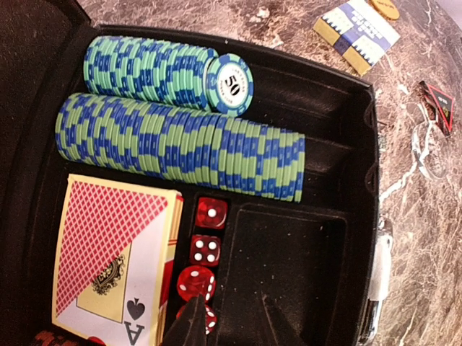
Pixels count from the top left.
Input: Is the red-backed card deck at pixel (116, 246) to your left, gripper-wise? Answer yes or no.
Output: yes
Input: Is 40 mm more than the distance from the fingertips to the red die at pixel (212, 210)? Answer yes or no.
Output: no
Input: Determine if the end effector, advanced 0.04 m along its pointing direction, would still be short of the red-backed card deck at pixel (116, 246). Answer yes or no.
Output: no
